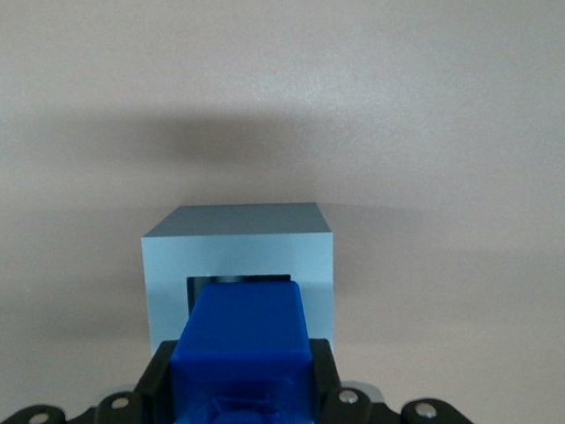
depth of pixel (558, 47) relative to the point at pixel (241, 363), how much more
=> 13.2 centimeters.
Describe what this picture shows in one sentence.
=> A pale blue-gray cube with a rectangular opening sits on a plain gray surface, with a bright blue and black gripper part in front of it.
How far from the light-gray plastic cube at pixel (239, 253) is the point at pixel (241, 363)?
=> Just about 7.6 centimeters.
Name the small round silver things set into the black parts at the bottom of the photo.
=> Screw or bolt heads
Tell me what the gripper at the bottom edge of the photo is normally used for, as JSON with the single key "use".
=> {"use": "grasping and holding objects"}
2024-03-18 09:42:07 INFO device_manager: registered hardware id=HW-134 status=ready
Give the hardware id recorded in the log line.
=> HW-134
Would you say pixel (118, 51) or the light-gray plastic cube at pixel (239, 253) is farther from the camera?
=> pixel (118, 51)
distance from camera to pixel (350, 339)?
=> The camera is 29.3 centimeters from pixel (350, 339).
